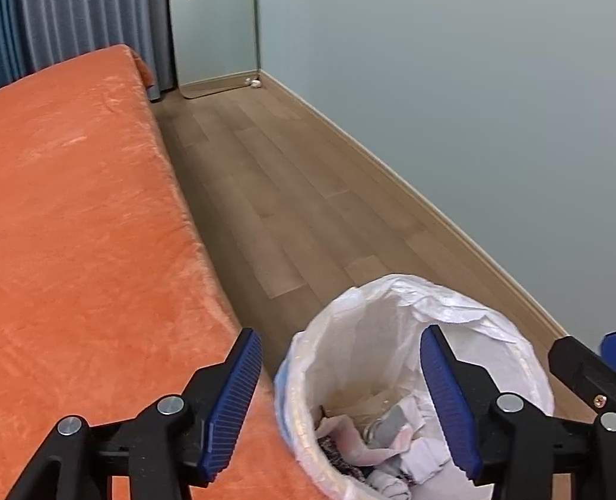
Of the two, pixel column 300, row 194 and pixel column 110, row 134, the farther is pixel column 300, row 194.
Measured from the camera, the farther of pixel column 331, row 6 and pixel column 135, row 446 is pixel column 331, row 6.
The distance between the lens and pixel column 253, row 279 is 104.1 cm.
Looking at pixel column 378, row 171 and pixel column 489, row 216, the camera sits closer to pixel column 489, row 216.
